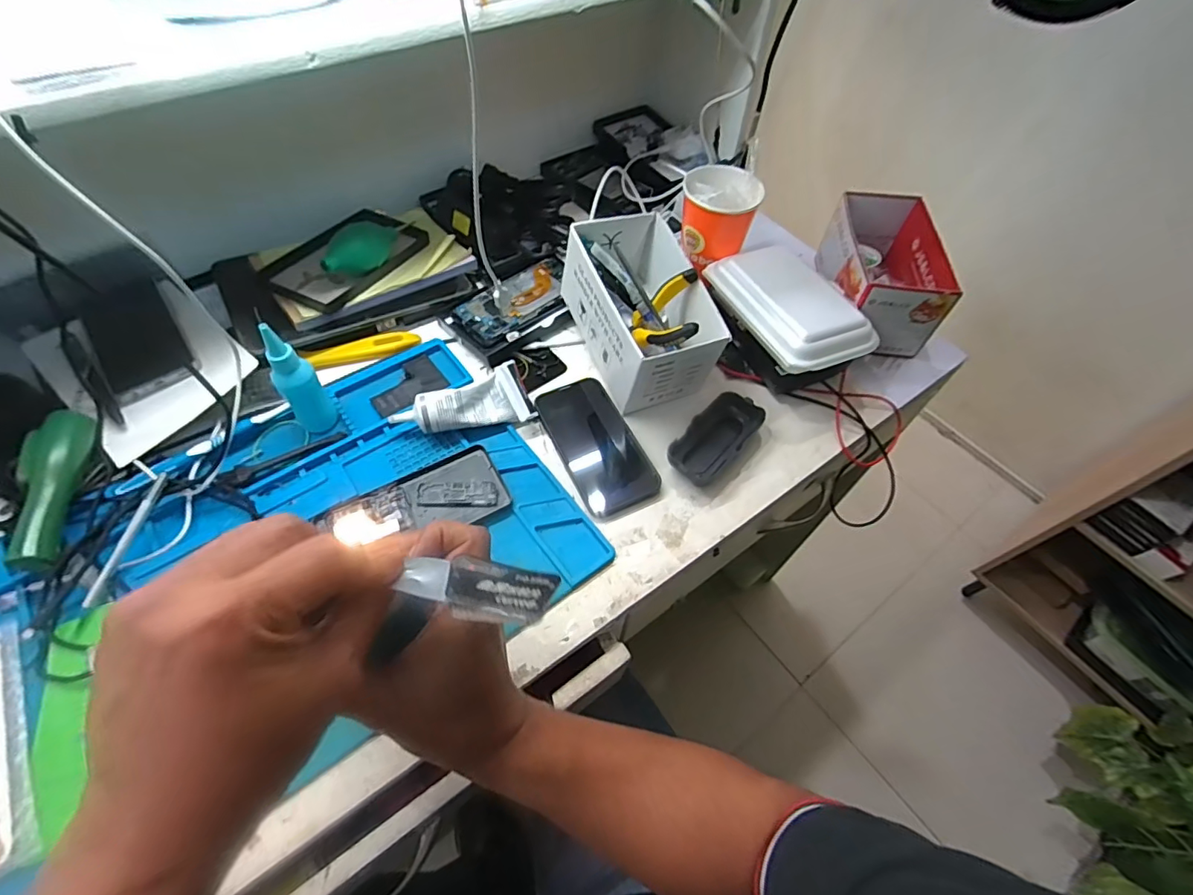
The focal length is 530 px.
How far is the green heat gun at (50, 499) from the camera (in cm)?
45.4
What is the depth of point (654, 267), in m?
0.503
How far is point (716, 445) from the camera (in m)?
0.520
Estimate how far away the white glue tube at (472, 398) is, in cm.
52.0
